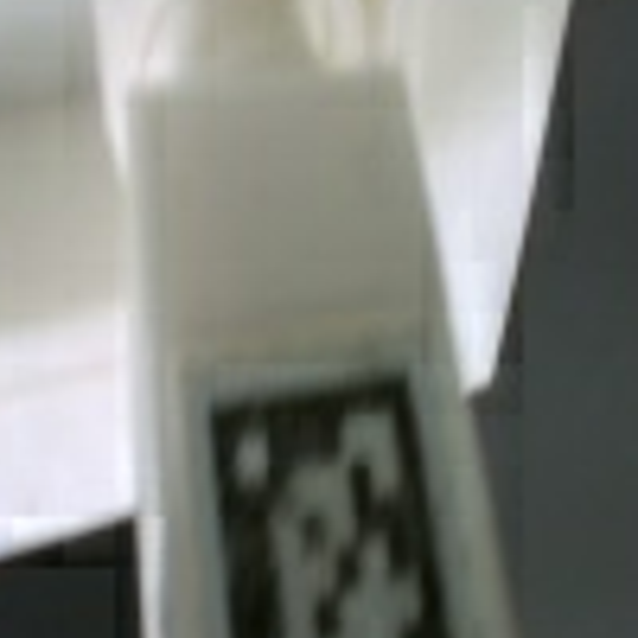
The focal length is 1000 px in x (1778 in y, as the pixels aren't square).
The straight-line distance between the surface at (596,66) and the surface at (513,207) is 0.04 m.
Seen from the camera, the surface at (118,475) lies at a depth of 0.15 m.
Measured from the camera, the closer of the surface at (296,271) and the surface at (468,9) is the surface at (296,271).
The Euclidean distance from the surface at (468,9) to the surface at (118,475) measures 0.07 m.
